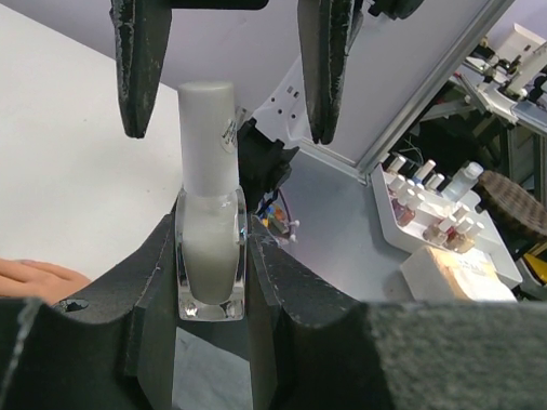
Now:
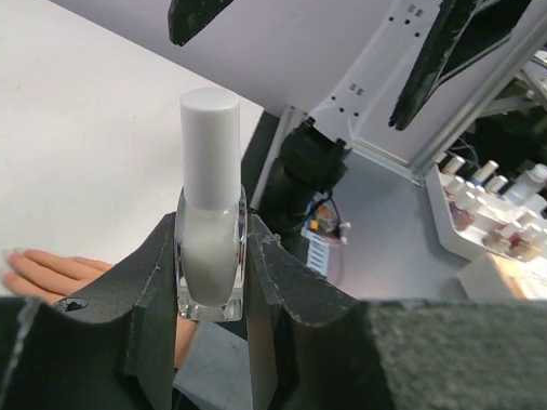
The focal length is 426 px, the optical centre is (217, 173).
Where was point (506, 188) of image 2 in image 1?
[444, 185]
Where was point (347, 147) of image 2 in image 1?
[288, 147]
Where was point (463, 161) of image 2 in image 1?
[404, 161]
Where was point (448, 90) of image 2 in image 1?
[387, 94]
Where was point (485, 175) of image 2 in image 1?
[425, 174]
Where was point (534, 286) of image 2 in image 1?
[466, 274]
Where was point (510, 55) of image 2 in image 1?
[443, 61]
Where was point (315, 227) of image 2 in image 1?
[266, 225]
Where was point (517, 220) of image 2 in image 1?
[453, 214]
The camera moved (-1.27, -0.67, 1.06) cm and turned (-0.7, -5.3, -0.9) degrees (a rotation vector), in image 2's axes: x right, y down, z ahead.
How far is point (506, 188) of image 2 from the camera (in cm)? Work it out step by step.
In image 1: (444, 185)
Lens distortion: small
Without the rotation = (444, 185) rotated by (0.7, 5.3, 0.9) degrees = (497, 184)
Shift in x = 497 - 506 = -9 px, too small to triangulate
Estimated depth: about 84.8 cm
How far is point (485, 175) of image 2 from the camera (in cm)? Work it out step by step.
In image 1: (425, 174)
Lens distortion: small
Without the rotation = (425, 174) rotated by (0.7, 5.3, 0.9) degrees = (476, 172)
Shift in x = 476 - 485 = -9 px, too small to triangulate
Estimated depth: about 81.2 cm
